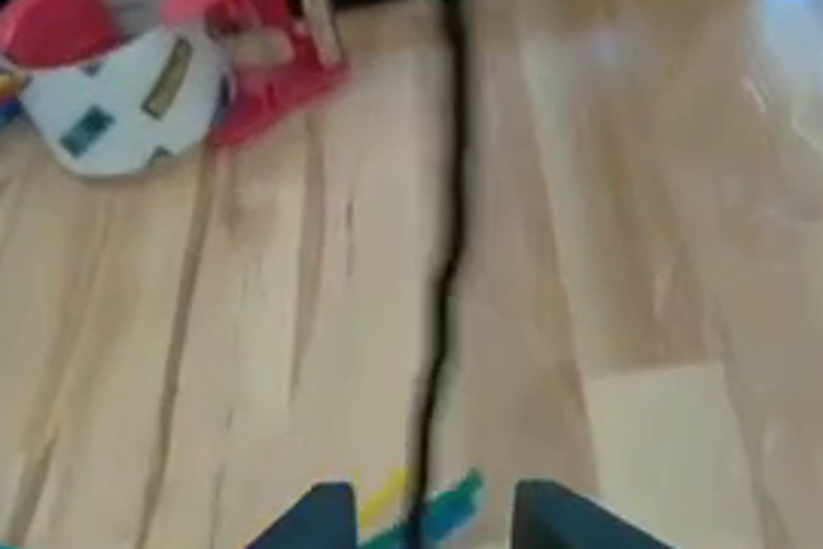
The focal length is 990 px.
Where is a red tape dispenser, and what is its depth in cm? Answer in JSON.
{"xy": [166, 38], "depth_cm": 37.1}
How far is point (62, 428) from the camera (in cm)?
32.4
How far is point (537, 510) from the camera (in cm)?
9.4
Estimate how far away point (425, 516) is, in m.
0.26
